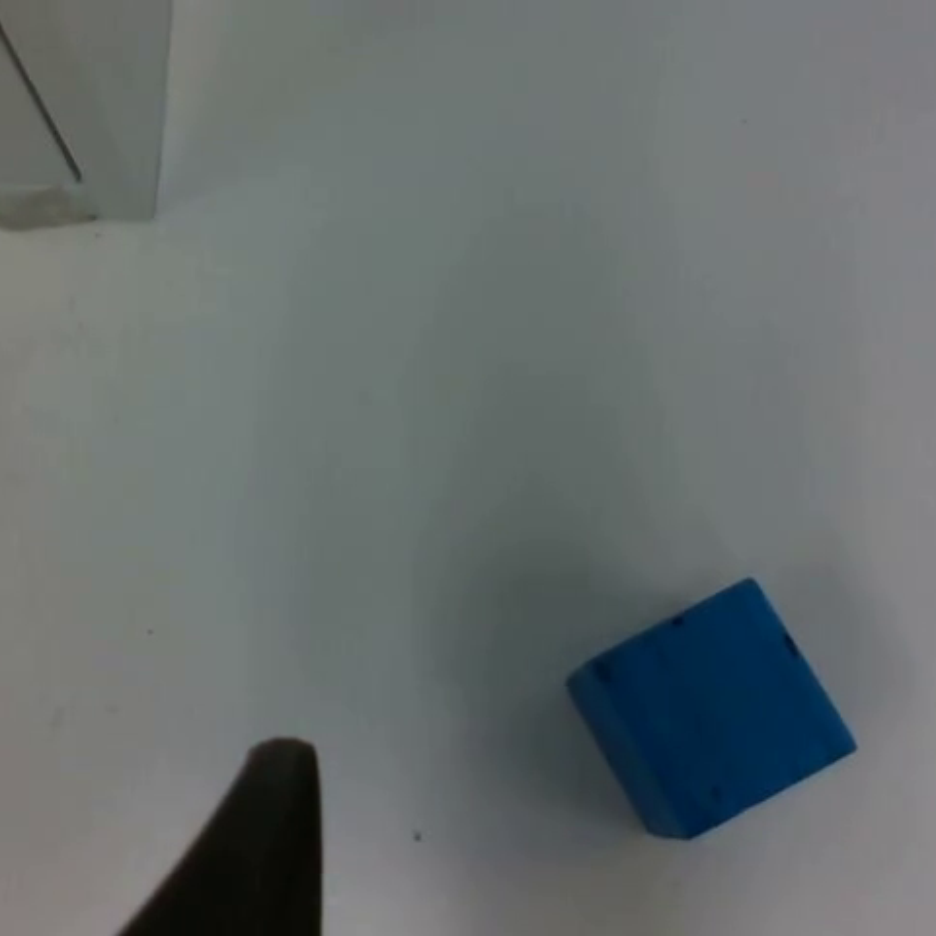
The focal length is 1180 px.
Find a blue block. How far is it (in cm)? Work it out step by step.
Position in the image: (712, 710)
Opposite edges: (610, 767), (806, 659)
Size in the image = √((806 - 610)² + (767 - 659)²) = 224 px
True size ≈ 6.2 cm
Distance = focal length × true size / size in the image = 1180 × 6.2 / 224 = 32.7 cm
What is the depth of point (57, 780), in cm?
35.2
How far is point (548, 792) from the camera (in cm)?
34.4
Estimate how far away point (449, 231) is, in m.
0.392
